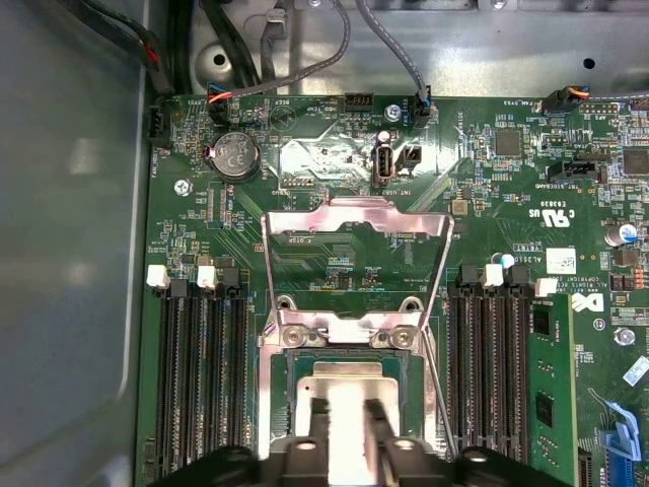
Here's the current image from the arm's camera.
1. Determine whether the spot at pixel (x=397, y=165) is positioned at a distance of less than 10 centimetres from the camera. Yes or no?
No.
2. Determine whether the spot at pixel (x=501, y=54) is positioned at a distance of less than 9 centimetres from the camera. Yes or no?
No.
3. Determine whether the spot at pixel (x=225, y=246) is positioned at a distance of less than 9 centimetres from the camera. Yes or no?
No.
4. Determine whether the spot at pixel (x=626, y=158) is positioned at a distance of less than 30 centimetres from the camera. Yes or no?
Yes.
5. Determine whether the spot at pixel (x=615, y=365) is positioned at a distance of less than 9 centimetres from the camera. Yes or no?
No.
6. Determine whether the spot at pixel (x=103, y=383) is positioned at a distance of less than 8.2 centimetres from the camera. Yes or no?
No.
